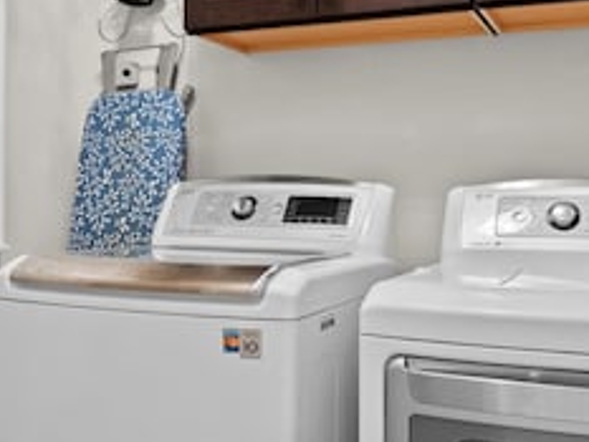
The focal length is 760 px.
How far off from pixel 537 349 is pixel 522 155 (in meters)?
0.90

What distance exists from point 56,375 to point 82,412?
9cm

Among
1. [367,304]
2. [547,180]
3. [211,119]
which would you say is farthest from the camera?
[211,119]

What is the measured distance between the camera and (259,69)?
2.31 metres

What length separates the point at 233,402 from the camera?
1.38m

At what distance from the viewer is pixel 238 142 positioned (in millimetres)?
2341

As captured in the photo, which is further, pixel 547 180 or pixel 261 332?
pixel 547 180

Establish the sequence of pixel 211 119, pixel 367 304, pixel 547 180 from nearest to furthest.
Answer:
pixel 367 304 → pixel 547 180 → pixel 211 119

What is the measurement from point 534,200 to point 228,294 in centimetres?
76

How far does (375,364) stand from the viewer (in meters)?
1.32

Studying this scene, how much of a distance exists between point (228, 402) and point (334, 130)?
1039mm

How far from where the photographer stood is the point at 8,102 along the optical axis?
7.79 feet

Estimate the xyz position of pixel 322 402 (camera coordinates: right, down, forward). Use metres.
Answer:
(0.06, 0.35, 1.46)

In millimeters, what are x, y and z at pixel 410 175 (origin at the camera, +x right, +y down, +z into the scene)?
(332, -128, 2098)

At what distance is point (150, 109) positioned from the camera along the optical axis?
91.1 inches

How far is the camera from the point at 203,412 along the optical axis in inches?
55.3

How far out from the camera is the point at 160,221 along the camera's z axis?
2.09 metres

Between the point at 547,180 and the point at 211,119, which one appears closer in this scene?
the point at 547,180

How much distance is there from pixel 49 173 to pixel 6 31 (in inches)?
18.1

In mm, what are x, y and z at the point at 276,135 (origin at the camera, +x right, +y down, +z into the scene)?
(-45, -259, 2285)

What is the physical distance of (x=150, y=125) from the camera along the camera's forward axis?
231 centimetres

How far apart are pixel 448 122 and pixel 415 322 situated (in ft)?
2.98
